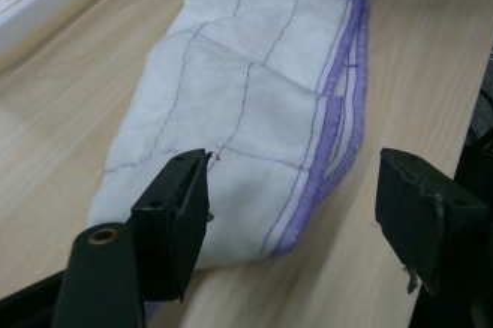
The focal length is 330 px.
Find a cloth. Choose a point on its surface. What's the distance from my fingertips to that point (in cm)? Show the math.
Where the fingertips would meet: at (296, 170), depth ≈ 11.4 cm
Cloth: at (249, 93), depth ≈ 15.9 cm
Forward = object depth - fingertip depth = 15.9 - 11.4 = 4.5 cm
Right of the fingertips ≈ -1.9 cm
Down from the fingertips ≈ -3.4 cm
Straight-line distance = √(forward² + right² + down²) = √(4.5² + (-1.9)² + (-3.4)²) = 6.0 cm
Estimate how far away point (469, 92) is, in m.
0.192
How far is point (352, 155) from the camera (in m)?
0.170
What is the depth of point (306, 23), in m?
0.219
